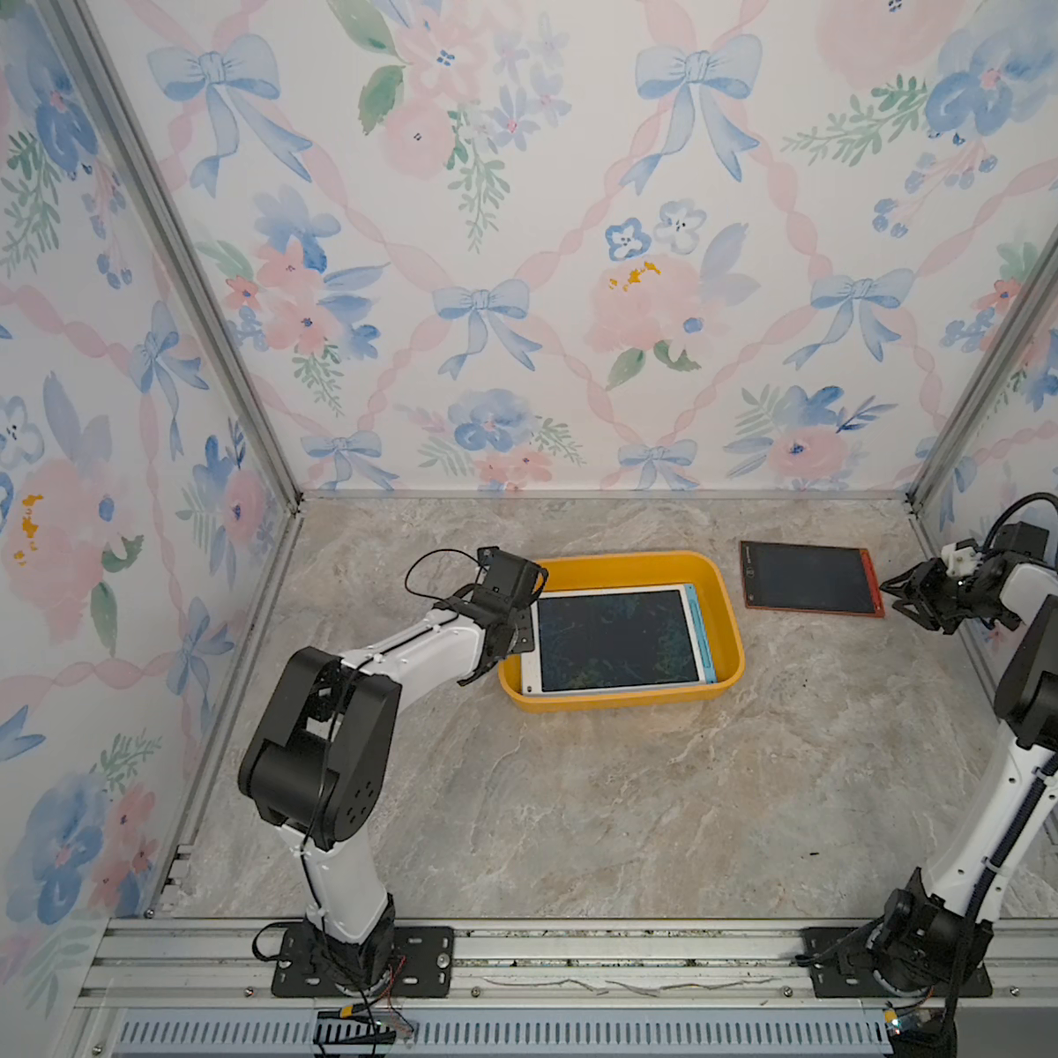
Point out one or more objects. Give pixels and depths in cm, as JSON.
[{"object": "aluminium front rail frame", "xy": [518, 987], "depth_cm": 74.3}]
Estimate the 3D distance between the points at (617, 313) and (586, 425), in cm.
21.9
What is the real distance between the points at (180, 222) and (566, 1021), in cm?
109.4
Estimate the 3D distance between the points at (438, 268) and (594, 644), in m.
0.590
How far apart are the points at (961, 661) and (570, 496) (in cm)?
69.7
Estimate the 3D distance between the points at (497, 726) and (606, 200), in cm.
73.4
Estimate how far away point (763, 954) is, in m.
0.774
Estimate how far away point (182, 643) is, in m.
0.927
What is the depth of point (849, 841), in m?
0.845
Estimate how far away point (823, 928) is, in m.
0.789
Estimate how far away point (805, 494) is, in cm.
126.5
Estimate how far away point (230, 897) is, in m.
0.802
